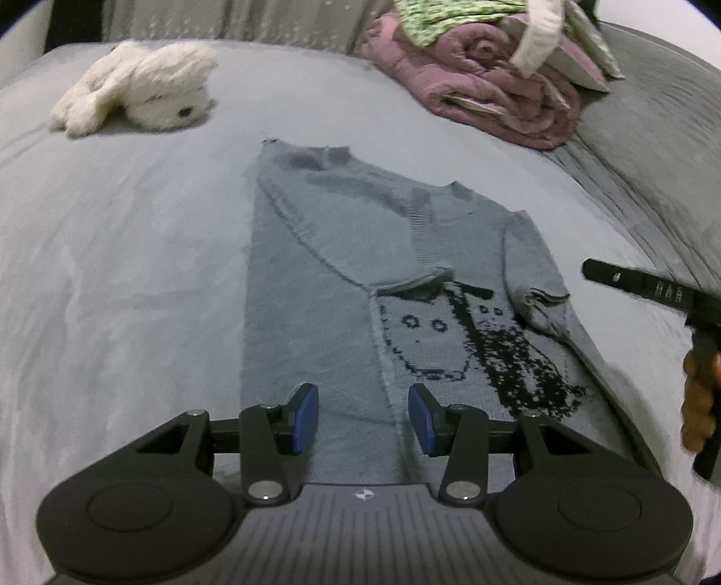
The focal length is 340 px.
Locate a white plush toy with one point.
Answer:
(140, 86)

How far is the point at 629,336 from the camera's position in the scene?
1.169ft

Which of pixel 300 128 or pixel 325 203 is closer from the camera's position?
pixel 325 203

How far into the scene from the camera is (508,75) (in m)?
0.68

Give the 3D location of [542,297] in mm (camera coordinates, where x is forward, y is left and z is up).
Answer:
(304, -181, 14)

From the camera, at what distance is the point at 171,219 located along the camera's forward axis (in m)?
0.24

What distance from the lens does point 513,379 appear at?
0.762ft

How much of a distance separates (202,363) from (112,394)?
0.06 meters

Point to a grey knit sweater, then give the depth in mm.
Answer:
[325, 288], 233 mm

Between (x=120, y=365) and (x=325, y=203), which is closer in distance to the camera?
(x=120, y=365)

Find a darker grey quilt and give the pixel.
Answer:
(654, 149)

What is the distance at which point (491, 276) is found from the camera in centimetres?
31.5

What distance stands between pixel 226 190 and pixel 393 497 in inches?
11.90

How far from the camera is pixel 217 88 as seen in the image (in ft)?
1.56

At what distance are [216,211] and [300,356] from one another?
160 mm

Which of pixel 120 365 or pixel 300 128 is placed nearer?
pixel 120 365

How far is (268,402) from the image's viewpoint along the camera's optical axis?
0.17 meters

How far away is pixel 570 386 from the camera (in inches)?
9.85

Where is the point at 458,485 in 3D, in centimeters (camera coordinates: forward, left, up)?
(6.2, -2.0, -3.6)

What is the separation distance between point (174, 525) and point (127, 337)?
16.5 centimetres
